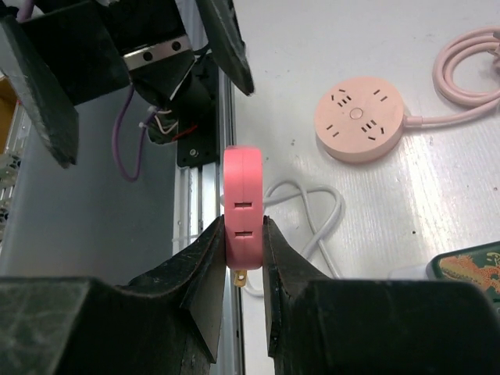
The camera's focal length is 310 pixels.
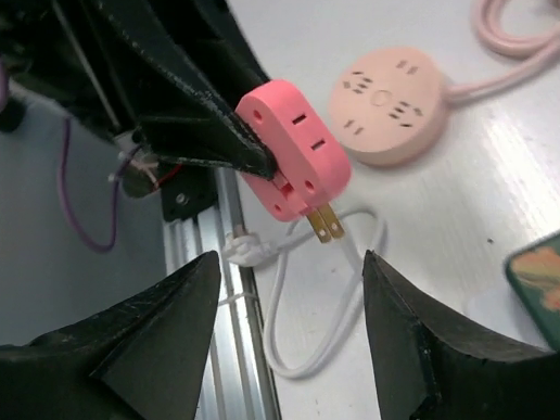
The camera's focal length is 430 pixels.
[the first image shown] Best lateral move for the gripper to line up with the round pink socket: right.
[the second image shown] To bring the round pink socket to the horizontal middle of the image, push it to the left.
